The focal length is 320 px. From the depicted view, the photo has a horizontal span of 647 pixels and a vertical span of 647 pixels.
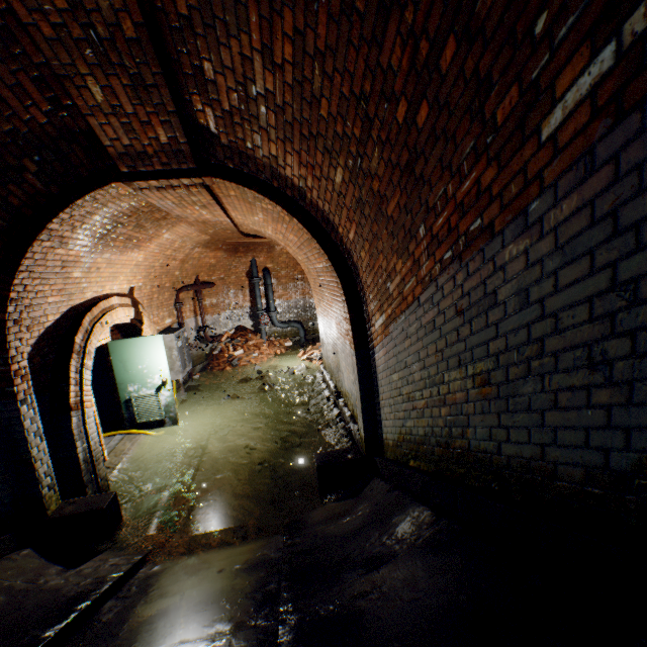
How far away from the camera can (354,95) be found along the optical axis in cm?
241

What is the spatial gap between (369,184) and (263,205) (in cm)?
234

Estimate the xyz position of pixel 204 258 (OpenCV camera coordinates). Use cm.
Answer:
(-399, -219, 1086)

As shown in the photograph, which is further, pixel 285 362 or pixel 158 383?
pixel 285 362

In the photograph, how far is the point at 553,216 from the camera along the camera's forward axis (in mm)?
1374

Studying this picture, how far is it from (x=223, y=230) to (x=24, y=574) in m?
6.68

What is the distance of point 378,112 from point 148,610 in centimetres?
437

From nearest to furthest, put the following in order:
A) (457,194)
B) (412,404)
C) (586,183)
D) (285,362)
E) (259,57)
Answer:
(586,183) < (457,194) < (259,57) < (412,404) < (285,362)

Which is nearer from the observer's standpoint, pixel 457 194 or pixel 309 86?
pixel 457 194

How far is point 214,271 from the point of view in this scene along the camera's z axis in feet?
38.9

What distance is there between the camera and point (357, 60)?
219 centimetres

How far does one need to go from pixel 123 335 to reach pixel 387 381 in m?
6.48

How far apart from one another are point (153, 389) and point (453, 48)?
24.9ft

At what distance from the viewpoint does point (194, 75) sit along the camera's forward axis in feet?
9.28

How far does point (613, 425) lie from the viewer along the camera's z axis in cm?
126

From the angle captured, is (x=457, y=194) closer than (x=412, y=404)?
Yes

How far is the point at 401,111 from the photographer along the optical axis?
2.18 meters

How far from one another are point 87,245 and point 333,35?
4434 millimetres

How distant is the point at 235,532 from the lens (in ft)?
14.1

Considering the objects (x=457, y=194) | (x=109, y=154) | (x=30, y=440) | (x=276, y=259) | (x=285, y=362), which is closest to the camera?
(x=457, y=194)

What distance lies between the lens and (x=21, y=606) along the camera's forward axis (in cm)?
282

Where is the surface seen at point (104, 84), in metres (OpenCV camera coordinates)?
(-1.84, -2.01, 2.72)

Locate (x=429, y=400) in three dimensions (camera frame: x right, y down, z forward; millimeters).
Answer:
(929, 680, 2846)
